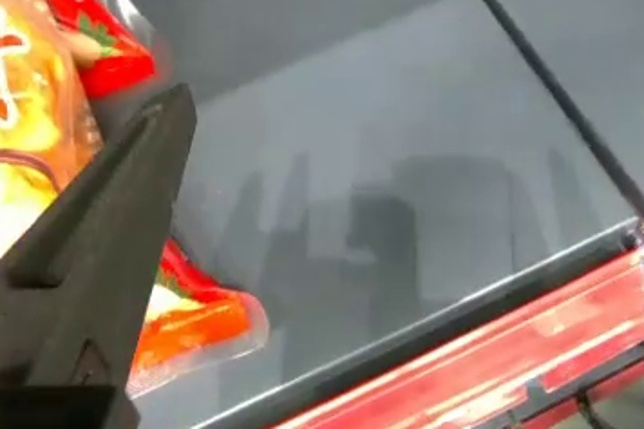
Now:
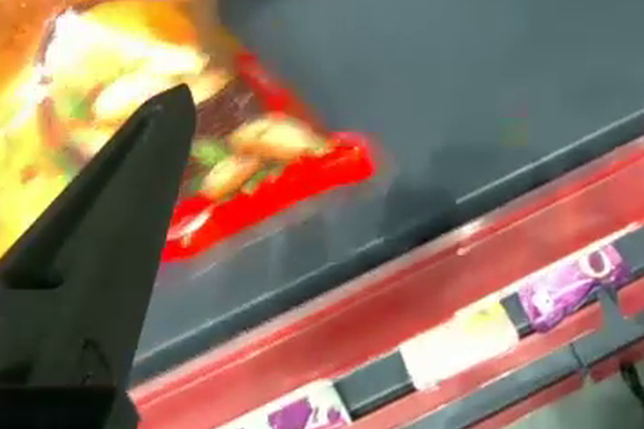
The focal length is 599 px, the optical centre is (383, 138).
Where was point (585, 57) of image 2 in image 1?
[472, 208]
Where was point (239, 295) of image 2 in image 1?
out of view
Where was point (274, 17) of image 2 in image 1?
hidden
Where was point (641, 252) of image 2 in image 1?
hidden
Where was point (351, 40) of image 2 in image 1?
[241, 172]
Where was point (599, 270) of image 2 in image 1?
hidden
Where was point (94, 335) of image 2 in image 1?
on the gripper
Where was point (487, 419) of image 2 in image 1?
out of view
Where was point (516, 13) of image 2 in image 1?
[409, 154]
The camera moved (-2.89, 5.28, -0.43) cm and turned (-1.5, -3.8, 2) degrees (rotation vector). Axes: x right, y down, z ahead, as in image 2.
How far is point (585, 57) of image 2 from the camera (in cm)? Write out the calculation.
In image 1: (472, 208)
Lens distortion: small
Without the rotation = (472, 208) rotated by (1.5, 3.8, -2) degrees = (515, 189)
Parallax in y = 189 − 57 = 132 px
Pixels from centre = 189 − 138 = 51 px
Depth = (focal length × move down − pixels from centre × move ahead) ÷ parallax = (599 × 5.28 − 51 × (-0.43)) ÷ 132 = (3162.72 − (-21.93)) ÷ 132 = 3184.65 ÷ 132 = 24.1 cm
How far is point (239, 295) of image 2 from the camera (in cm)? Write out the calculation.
In image 1: out of view, so can't triangulate
Depth ≈ 21.7 cm
